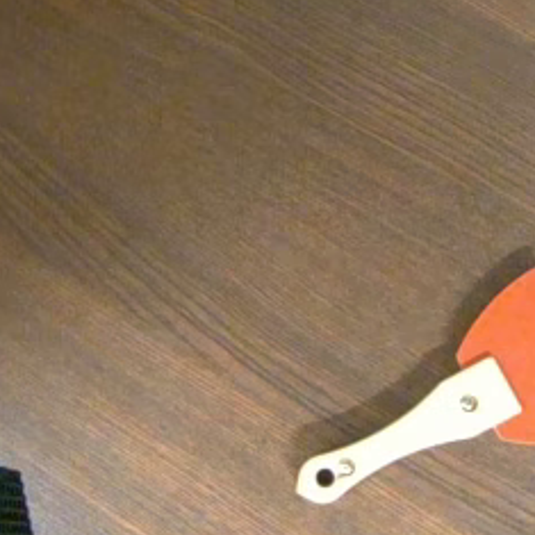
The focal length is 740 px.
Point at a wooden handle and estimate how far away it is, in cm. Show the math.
Position in the image: (472, 401)
Endpoints: (296, 489), (506, 384)
Apparent span = sqrt((506 - 296)**2 + (489 - 384)**2) = 235 px
Real span ~ 12.9 cm
Distance = focal length * real span / apparent span = 740 * 12.9 / 235 = 40.6 cm
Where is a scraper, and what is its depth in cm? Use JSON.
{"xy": [531, 390], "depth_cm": 41.3}
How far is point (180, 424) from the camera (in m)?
0.43
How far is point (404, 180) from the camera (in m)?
0.45
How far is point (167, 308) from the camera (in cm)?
44.1
